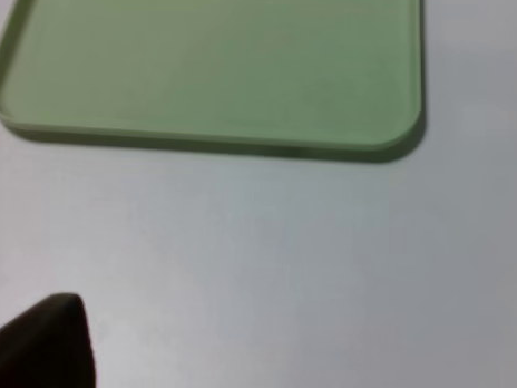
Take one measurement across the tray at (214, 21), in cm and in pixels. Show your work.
True span ≈ 26.5 cm
Edges: (5, 30), (421, 30)
Span in pixels = 421 − 5 = 416 px
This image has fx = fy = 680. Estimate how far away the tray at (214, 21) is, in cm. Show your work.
Depth = focal length × true span ÷ span in pixels = 680 × 26.5 ÷ 416 = 43.3 cm
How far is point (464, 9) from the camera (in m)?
0.467
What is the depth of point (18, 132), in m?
0.404
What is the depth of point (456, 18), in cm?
46.3
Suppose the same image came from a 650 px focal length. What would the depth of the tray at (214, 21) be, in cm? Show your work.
Depth = focal length × true span ÷ span in pixels = 650 × 26.5 ÷ 416 = 41.4 cm
